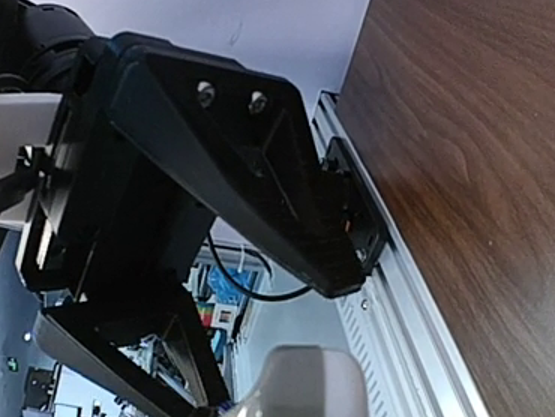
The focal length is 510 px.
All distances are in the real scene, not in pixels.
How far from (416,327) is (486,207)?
0.115 meters

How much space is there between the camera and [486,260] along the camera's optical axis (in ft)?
1.017

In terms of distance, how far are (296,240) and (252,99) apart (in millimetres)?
52

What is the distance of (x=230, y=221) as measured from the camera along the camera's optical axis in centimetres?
12.0

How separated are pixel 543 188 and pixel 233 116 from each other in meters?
0.205

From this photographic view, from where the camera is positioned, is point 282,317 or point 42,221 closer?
point 42,221

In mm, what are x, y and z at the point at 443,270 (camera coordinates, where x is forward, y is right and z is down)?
(359, 121, 47)

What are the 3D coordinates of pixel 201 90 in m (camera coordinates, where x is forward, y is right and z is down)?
(0.137, -0.021, -0.032)

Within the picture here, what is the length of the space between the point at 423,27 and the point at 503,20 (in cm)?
12.3

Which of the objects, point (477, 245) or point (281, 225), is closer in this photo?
point (281, 225)

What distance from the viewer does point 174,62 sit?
127 mm

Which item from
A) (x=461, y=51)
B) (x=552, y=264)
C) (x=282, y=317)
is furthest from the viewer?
(x=282, y=317)

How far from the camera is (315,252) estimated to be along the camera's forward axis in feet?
0.393

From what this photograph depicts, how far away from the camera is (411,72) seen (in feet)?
1.475

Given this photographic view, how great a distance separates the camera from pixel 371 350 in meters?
0.436

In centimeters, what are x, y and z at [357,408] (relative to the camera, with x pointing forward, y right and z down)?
(6.2, 1.0, 2.6)

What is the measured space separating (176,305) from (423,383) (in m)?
0.233

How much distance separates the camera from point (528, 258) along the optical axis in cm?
27.1

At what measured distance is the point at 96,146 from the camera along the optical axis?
13.7cm

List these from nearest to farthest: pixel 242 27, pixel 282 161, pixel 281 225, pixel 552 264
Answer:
pixel 281 225, pixel 282 161, pixel 552 264, pixel 242 27

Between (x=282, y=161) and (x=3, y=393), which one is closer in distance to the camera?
(x=282, y=161)

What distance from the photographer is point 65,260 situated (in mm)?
170

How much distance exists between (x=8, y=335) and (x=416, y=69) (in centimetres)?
511.5
